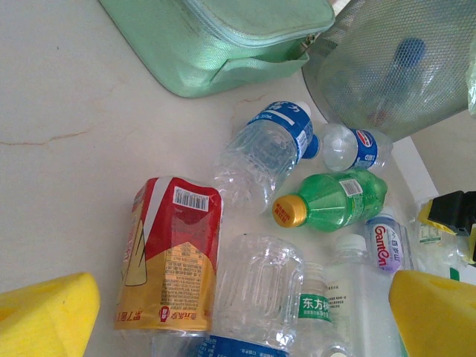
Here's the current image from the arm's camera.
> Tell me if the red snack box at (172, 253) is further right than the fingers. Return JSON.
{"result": false}
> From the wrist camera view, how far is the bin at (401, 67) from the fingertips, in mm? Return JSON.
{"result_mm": 364}
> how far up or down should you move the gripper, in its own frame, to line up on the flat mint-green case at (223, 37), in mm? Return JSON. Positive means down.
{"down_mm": -72}
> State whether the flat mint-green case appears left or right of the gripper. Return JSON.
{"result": "left"}
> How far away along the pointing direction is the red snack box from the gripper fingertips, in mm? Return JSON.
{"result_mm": 63}
